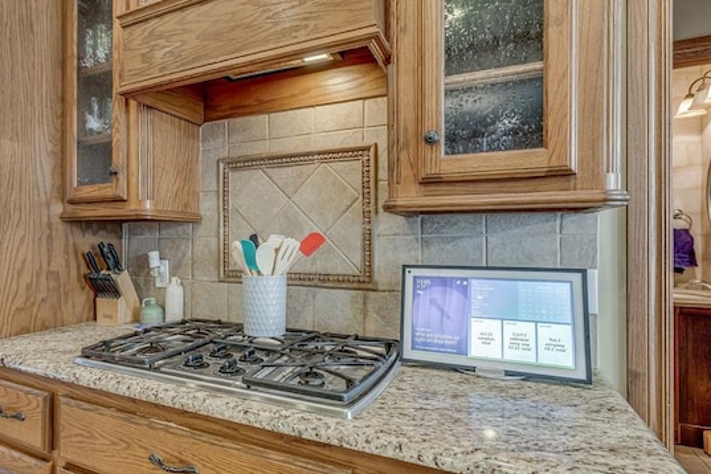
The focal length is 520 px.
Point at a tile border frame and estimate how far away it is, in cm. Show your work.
Pixel: (295, 160)
Endpoints: (220, 199), (372, 220)
Size in the image = √((372 − 220)² + (220 − 199)²) = 153 px
Physical size ≈ 49.2 cm
Depth = focal length × physical size / size in the image = 520 × 49.2 / 153 = 167.2 cm
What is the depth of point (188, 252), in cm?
194.8
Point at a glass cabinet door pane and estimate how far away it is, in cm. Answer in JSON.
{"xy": [94, 82], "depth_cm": 179.4}
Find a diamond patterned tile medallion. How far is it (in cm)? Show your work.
Pixel: (303, 209)
Endpoints: (220, 189), (371, 227)
Size in the image = √((371 − 220)² + (227 − 189)²) = 156 px
Physical size ≈ 51.0 cm
Depth = focal length × physical size / size in the image = 520 × 51.0 / 156 = 170.0 cm
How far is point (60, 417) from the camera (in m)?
1.38
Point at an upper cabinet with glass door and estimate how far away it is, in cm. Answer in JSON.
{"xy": [94, 88], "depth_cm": 179.3}
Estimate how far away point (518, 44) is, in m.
1.21
